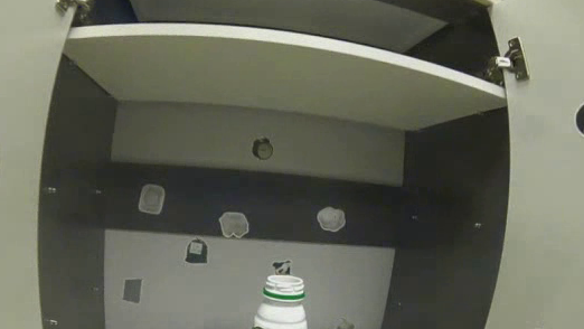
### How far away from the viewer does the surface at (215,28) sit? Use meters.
Roughly 0.313 m

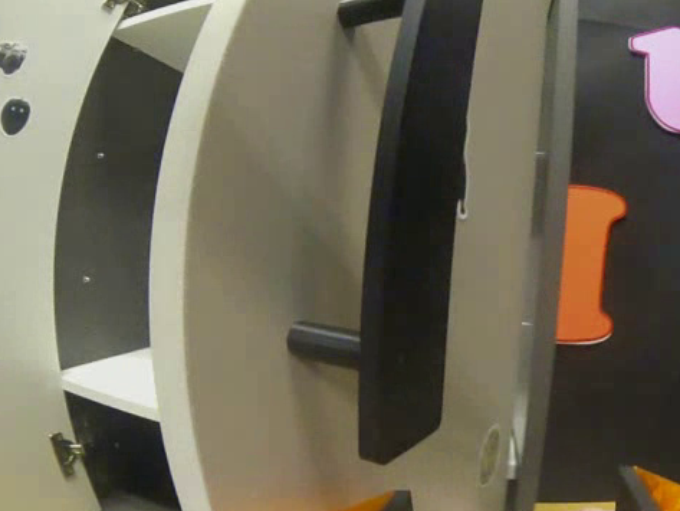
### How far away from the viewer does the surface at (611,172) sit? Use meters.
Roughly 0.690 m

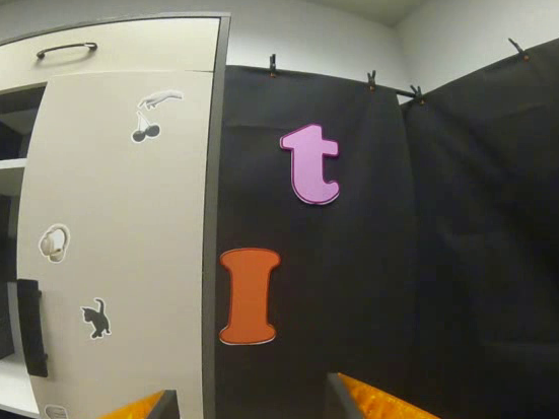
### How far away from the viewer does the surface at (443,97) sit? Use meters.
Roughly 1.036 m

